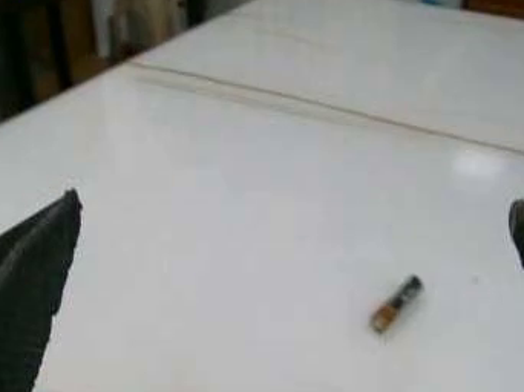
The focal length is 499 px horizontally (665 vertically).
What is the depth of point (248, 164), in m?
0.43
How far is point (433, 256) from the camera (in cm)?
32.8
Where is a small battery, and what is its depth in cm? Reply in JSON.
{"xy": [397, 302], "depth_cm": 29.2}
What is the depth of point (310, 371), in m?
0.27
